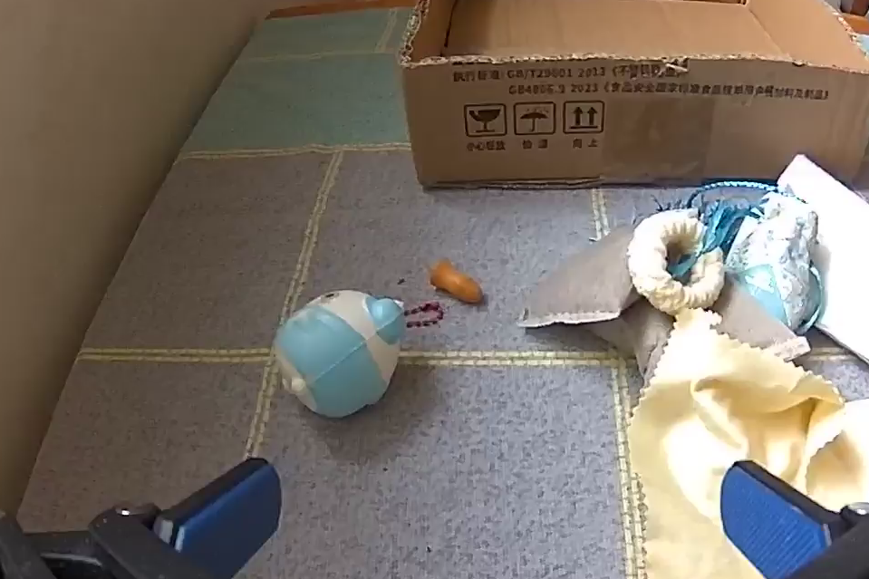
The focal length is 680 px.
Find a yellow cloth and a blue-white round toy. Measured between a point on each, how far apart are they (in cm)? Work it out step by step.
Yellow cloth: pixel (743, 423), depth ≈ 22.0 cm
Blue-white round toy: pixel (337, 351), depth ≈ 23.3 cm
Offset across the image ≈ 14.3 cm
Depth offset = 23.3 − 22.0 = 1.3 cm
Distance = √(offset across the image² + depth offset²) = √(14.3² + 1.3²) = 14.4 cm
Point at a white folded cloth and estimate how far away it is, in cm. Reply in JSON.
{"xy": [864, 268], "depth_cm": 27.1}
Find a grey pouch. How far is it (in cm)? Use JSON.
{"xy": [589, 287], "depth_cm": 25.5}
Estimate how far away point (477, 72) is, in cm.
29.6
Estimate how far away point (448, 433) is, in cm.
25.4
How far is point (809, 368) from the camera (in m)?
0.269
